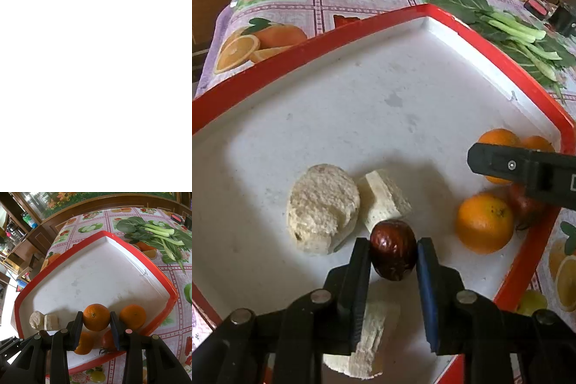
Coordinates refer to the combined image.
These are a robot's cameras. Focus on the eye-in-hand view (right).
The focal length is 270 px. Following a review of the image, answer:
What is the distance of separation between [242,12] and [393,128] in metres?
0.215

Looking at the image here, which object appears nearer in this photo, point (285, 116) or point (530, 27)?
point (285, 116)

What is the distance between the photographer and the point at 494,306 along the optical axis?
73 millimetres

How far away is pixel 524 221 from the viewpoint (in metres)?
0.155

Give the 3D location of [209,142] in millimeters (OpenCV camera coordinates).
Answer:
(-108, -29, 137)

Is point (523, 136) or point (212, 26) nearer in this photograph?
point (523, 136)

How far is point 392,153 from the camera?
170 millimetres

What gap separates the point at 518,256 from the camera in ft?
0.486

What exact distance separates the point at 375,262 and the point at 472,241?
5.8cm

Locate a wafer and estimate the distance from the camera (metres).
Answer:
(386, 200), 0.128 metres

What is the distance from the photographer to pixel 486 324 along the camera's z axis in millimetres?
65

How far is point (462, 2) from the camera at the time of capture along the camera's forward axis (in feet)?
0.917

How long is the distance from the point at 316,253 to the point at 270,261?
0.025 meters

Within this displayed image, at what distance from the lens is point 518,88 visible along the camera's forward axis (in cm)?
22.4

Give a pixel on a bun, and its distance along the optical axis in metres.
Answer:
[323,208], 0.114 metres

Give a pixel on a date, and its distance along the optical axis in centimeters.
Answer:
(393, 250), 11.3 centimeters

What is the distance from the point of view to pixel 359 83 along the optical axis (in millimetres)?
188

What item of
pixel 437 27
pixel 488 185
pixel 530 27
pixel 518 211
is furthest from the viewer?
pixel 530 27

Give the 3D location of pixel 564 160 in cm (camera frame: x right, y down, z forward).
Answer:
(5.9, -1.0, 7.2)

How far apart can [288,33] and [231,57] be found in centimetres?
5.6
